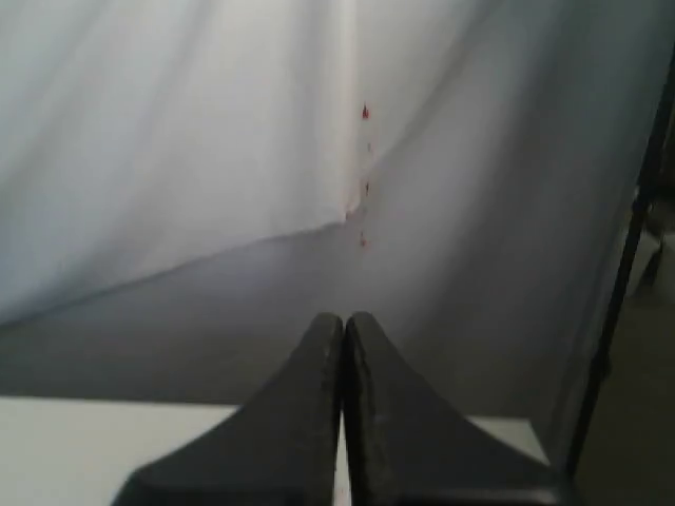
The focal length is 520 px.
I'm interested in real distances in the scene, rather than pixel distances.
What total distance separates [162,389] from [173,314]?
0.20m

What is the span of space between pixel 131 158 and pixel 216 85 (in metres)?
0.20

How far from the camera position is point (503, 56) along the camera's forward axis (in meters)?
0.88

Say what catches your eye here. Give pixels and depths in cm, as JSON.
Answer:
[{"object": "dark stand pole", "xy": [622, 286], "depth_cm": 97.1}]

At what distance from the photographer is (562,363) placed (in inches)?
43.52

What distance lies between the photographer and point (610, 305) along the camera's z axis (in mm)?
995

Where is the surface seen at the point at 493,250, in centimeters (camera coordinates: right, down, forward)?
(30.2, 3.6, 100.4)

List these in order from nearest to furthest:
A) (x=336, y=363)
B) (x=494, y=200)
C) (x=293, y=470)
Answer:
(x=293, y=470) → (x=336, y=363) → (x=494, y=200)

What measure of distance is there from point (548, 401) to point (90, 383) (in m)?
1.00

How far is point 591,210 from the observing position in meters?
0.96

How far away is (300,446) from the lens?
6.3 cm

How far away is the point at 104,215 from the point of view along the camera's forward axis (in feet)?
3.14

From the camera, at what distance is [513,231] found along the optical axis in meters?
0.99

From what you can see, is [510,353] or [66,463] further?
[510,353]

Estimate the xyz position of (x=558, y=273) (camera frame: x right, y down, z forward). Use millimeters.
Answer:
(431, 81, 1016)

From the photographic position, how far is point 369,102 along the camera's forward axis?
89.9 centimetres

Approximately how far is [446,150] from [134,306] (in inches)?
26.72

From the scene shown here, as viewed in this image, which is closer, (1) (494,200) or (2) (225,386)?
(1) (494,200)
